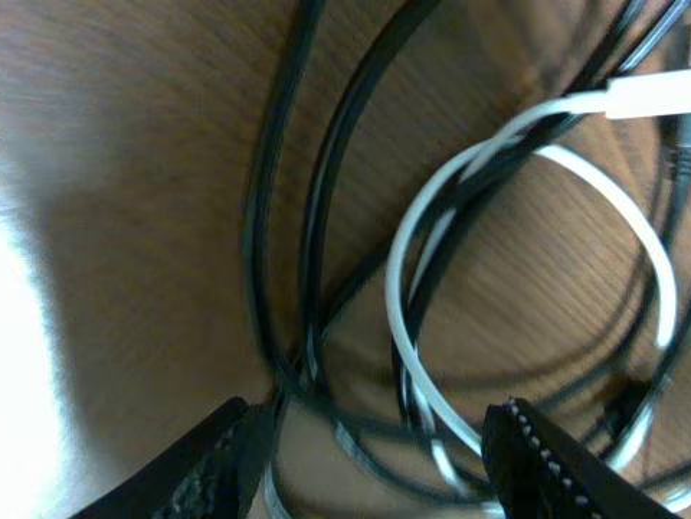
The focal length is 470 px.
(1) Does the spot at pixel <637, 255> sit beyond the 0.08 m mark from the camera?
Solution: yep
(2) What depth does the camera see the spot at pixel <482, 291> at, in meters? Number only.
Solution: 0.128
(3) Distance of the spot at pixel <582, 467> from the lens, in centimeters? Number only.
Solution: 6.4
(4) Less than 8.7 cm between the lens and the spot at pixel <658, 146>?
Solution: nope
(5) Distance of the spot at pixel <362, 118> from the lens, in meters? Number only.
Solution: 0.104
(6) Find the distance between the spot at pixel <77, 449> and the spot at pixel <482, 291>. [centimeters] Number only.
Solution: 10.3
